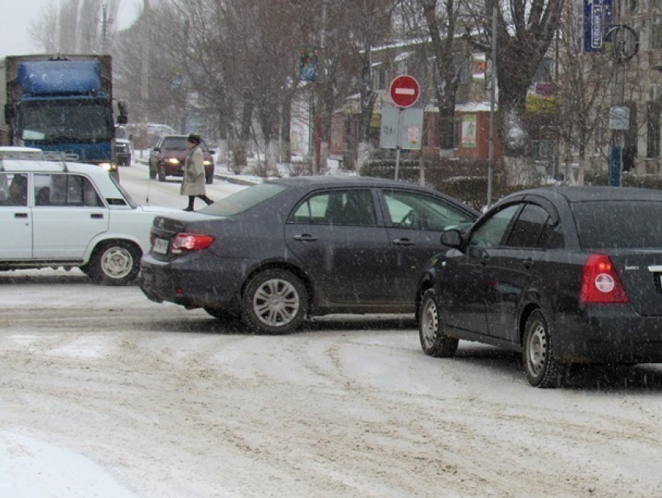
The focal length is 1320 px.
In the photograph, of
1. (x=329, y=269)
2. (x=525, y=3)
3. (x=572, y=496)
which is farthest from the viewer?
(x=525, y=3)

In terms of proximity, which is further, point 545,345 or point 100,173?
point 100,173

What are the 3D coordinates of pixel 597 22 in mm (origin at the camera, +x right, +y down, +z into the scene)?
(6116, -5179, 30281)

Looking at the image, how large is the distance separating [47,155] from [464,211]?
22.3 ft

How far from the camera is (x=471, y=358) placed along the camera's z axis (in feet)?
36.2

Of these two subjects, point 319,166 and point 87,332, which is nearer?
point 87,332

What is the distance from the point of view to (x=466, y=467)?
6.65 m

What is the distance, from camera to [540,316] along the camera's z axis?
918cm

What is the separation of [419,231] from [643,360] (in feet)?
13.9

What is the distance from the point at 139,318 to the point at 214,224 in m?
1.75

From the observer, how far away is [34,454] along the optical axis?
21.9 ft

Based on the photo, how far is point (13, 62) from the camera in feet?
95.3

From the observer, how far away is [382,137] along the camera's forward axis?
74.0 ft

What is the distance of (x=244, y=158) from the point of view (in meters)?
58.1

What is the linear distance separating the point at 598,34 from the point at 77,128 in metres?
11.7

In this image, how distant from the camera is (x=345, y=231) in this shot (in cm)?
1248

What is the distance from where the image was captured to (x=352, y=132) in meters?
59.0

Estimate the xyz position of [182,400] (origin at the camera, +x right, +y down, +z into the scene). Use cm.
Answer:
(-96, 98, 855)

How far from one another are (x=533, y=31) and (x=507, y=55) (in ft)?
3.28

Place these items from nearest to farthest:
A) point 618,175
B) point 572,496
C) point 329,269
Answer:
point 572,496
point 329,269
point 618,175

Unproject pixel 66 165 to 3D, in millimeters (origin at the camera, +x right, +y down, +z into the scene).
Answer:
(-3303, -1041, 16500)

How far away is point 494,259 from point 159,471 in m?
4.21

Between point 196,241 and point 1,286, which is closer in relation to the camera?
point 196,241
